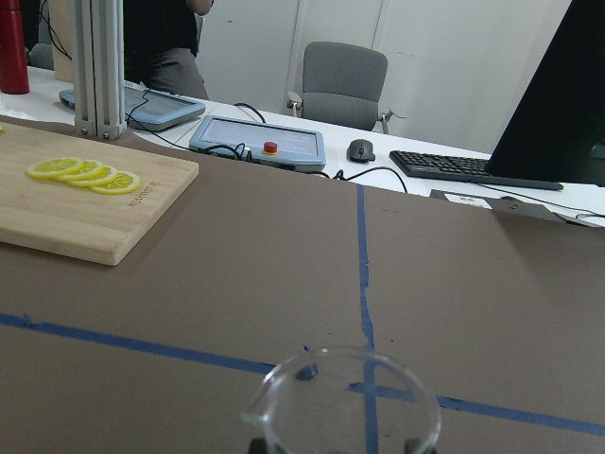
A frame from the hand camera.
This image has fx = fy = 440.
- point (243, 142) vs point (527, 315) farther: Point (243, 142)
- depth reading for point (289, 173): 672 millimeters
- point (194, 204) vs point (93, 284) farther: Point (194, 204)
- further back: point (141, 127) or point (149, 198): Point (141, 127)
- true distance point (93, 284) to point (527, 315): 425 millimeters
- Euclidean distance point (149, 198) to point (243, 142): 506 millimeters
